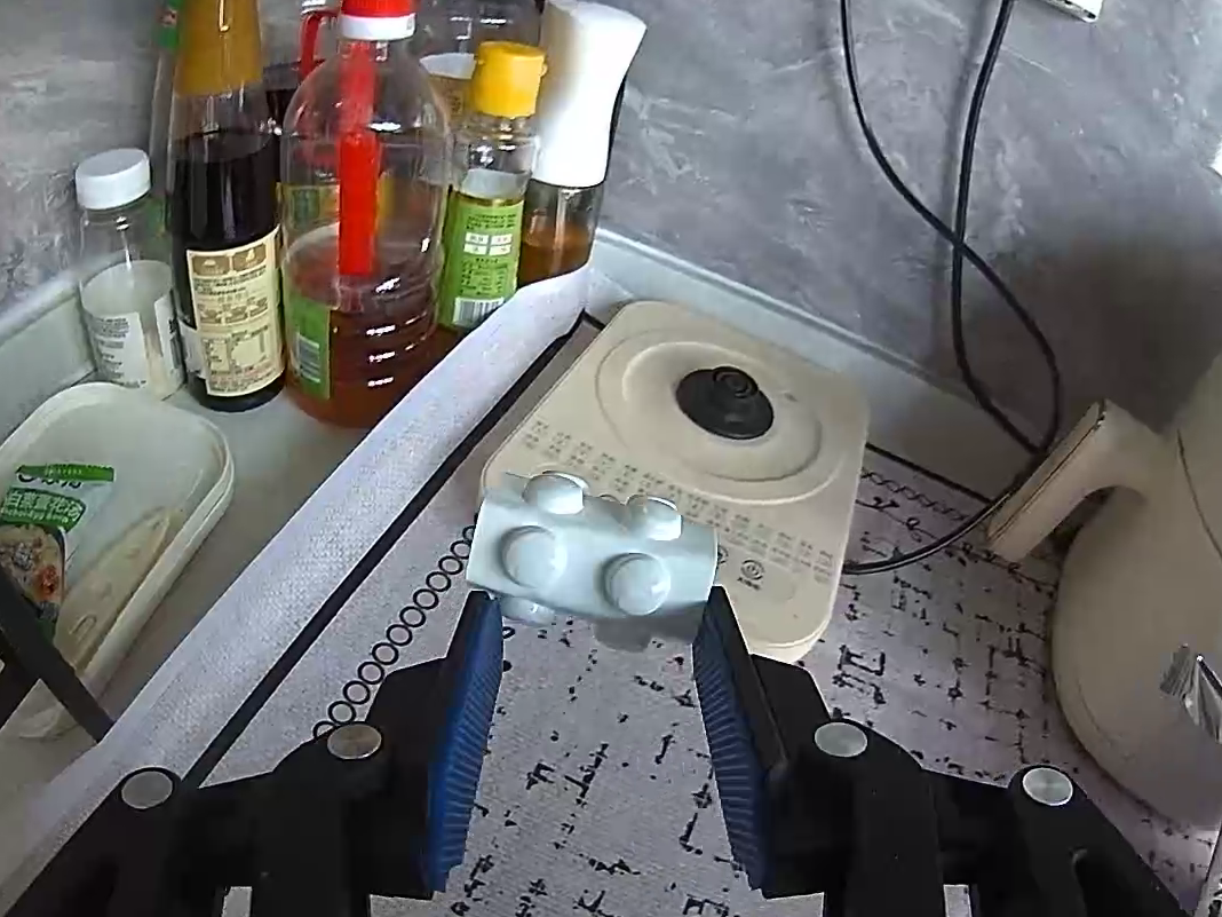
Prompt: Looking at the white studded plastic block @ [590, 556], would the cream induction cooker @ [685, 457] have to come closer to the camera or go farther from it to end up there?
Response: Closer

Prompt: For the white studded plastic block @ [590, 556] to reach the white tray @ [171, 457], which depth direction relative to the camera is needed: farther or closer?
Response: Farther

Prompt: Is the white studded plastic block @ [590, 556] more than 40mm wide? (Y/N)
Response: N

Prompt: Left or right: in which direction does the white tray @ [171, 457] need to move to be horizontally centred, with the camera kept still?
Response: Right

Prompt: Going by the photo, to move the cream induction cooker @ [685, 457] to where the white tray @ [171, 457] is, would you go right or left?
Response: Left

